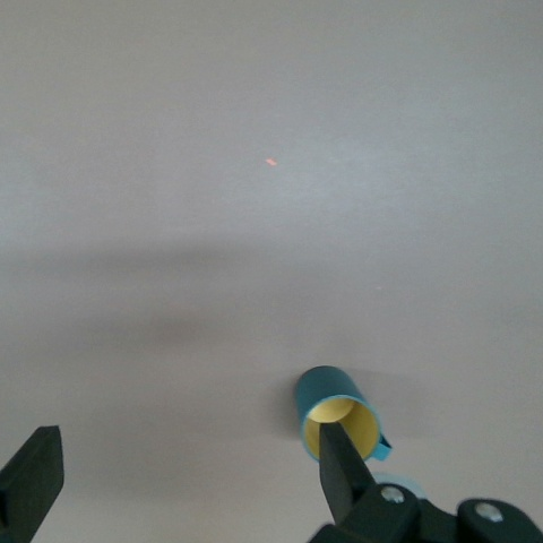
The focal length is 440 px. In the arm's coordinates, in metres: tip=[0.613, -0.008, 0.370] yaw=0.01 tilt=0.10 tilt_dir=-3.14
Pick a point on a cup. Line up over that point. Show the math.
Cup: at (335, 408)
Where the gripper would land: (239, 287)
Error right in the image ≈ 0.118 m
Error up in the image ≈ -0.150 m
Image right, in the arm's axes = (cos(yaw), sin(yaw)) = (cos(0.01), sin(0.01)) = (1.000, 0.010)
Image up, in the arm's axes = (-sin(yaw), cos(yaw)) = (-0.010, 1.000)
Move = error right × image right + error up × image up = 0.118 × (1.000, 0.010) + (-0.150) × (-0.010, 1.000) = (0.119, -0.149) m
New position = tip + move = (0.613, -0.008) + (0.119, -0.149) = (0.732, -0.157) m
Distance to move = √(0.119² + (-0.149)²) = 0.191 m
Lined up to begin with (within 0.02 m)? 0.191 ≥ 0.02, so no
